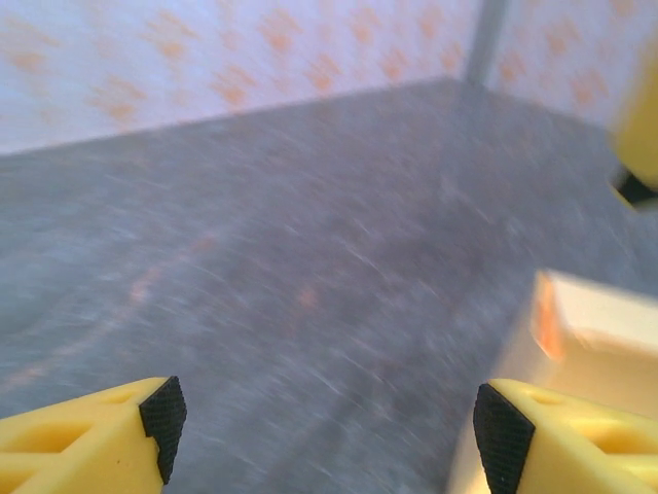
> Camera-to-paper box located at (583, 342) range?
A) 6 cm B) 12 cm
B
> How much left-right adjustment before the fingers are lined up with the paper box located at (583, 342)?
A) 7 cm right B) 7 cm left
A
